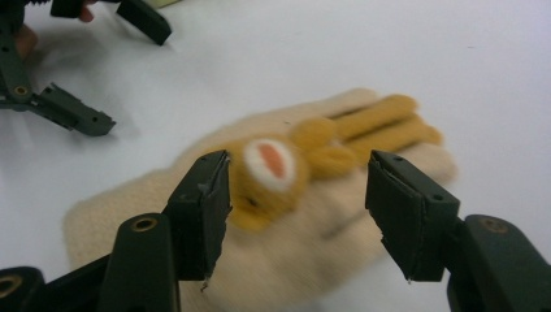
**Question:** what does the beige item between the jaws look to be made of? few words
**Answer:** Soft, fuzzy fabric

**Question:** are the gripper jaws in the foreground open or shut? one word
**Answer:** Open

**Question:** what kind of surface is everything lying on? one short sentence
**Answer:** It's a plain white, flat surface.

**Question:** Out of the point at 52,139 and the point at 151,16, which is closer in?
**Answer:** the point at 52,139

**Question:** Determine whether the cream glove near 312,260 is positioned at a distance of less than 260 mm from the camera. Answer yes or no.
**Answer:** yes

